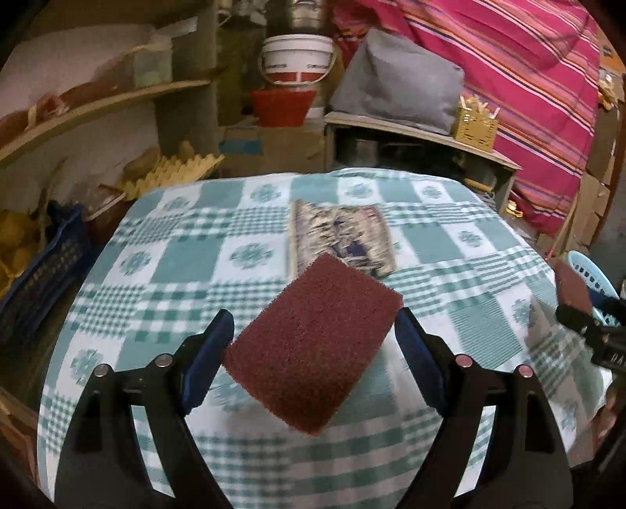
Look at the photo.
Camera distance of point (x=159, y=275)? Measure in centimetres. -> Estimated at 23.6 centimetres.
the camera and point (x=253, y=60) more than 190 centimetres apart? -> No
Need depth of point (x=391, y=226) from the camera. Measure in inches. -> The camera is 13.1 inches from point (x=391, y=226).
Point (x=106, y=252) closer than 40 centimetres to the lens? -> Yes
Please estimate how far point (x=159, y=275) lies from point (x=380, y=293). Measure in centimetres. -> Roughly 24.1 centimetres.
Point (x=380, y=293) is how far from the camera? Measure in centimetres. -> 12.0 centimetres, roughly.
